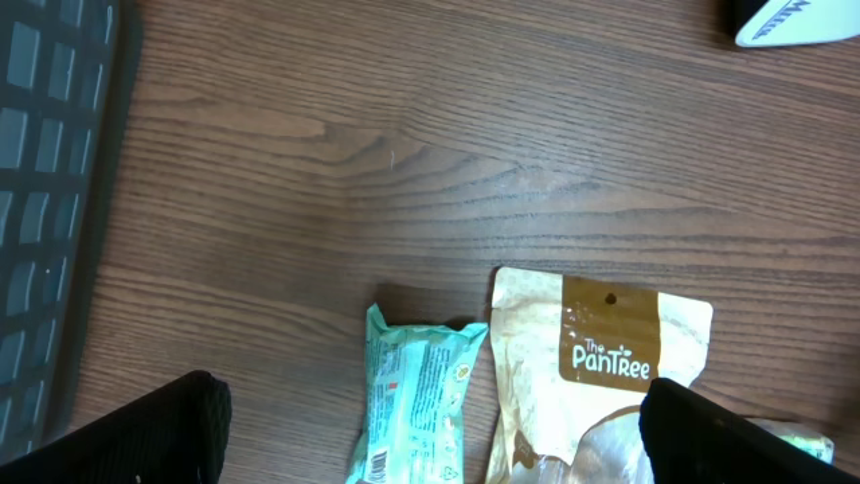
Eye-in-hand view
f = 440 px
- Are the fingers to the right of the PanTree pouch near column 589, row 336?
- No
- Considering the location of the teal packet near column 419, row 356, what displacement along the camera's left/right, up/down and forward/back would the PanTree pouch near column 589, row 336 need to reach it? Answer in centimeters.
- 10.6cm left, 1.1cm down, 0.7cm back
